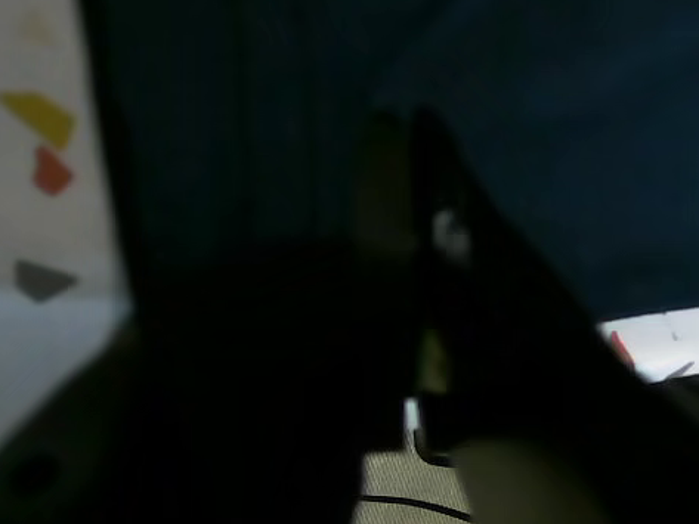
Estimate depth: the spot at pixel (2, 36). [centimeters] It's roughly 12.8 cm from the lens.
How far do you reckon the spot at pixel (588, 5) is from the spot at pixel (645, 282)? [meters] Roughly 0.066 m.
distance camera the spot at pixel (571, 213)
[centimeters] Depth: 17.1 cm.
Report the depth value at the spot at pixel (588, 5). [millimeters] Depth: 154 mm.
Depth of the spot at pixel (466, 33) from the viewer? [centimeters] Somewhere near 14.7 cm.
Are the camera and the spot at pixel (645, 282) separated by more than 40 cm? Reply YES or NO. NO
